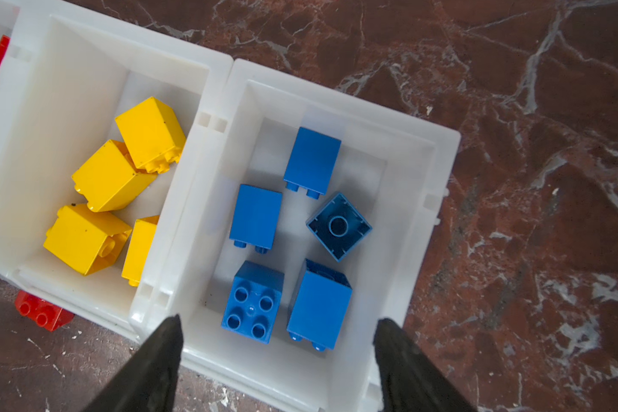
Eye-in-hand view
<question>Starting at the blue brick located at (255, 298) and applying the offset to the small yellow brick located at (149, 125) twice, on which side of the small yellow brick located at (149, 125) do you land, right or left?
A: right
B: left</question>
<answer>B</answer>
<question>Laying a cloth over one half of the frame, right or left, which half leaves the small yellow brick located at (149, 125) covered?
A: left
B: right</question>
<answer>A</answer>
<question>Would a gripper nudging the red lego located at (49, 316) straight to the image's closest side edge push it right or left?
A: left
B: right</question>
<answer>A</answer>
<question>To make the centring error on the red lego located at (49, 316) worse, should the camera be rotated left or right?
A: left
B: right</question>
<answer>B</answer>
